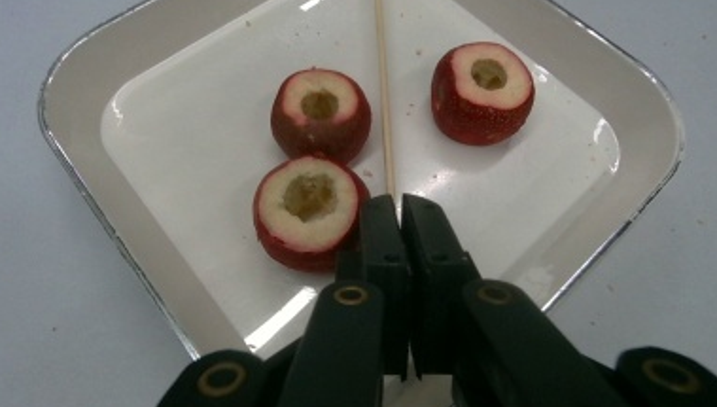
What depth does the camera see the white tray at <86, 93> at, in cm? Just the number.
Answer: 13.0
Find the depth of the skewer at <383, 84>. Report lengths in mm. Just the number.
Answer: 142
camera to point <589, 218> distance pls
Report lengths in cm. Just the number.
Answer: 12.3
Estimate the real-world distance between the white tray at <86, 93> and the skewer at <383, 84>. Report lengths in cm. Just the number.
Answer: 9.7
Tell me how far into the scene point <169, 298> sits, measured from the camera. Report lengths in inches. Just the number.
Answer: 3.9
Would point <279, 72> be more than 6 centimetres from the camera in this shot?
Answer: yes
